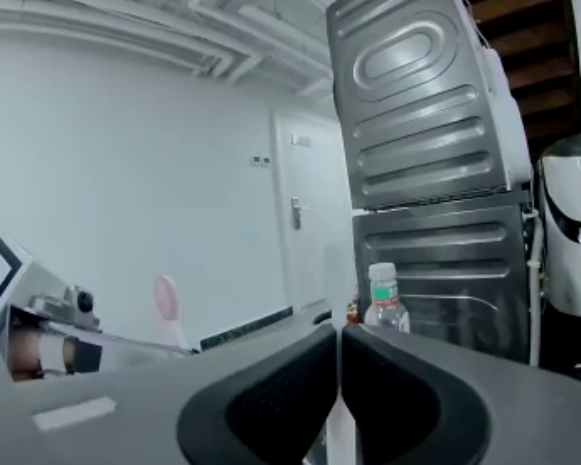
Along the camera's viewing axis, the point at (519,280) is 18.0 inches out.
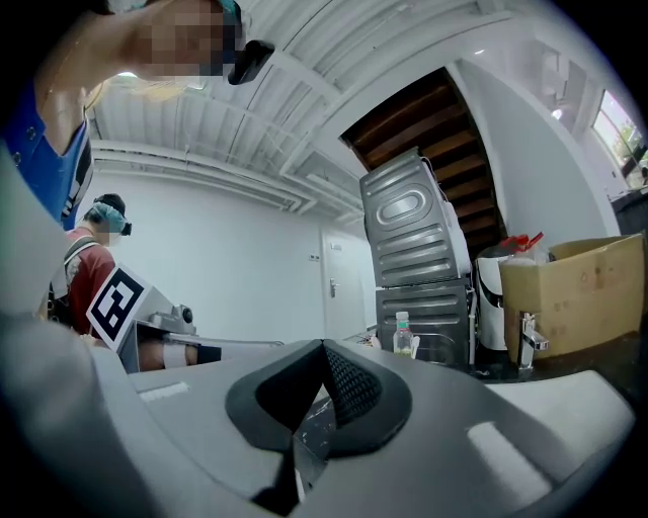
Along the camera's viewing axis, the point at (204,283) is 56.7 inches out.
